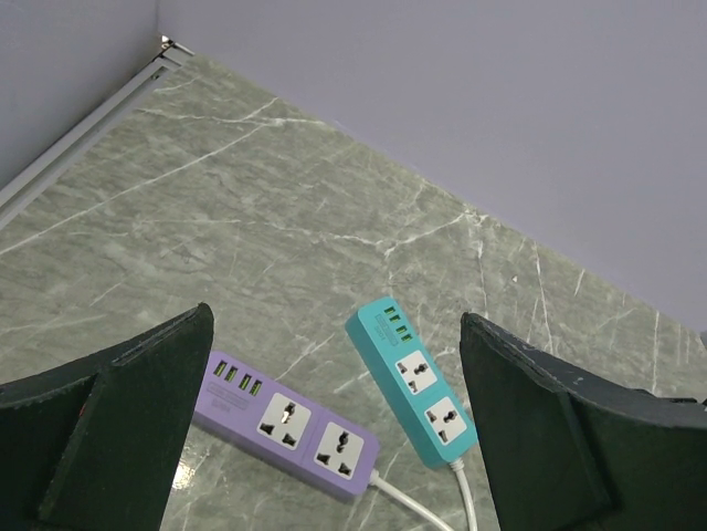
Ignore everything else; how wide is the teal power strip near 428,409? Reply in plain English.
Side to side, the width of the teal power strip near 428,409 is about 57 mm.

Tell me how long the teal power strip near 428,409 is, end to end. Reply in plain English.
The maximum extent of the teal power strip near 428,409 is roughly 157 mm.

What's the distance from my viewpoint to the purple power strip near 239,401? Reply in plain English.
From where the picture was taken, the purple power strip near 239,401 is about 327 mm away.

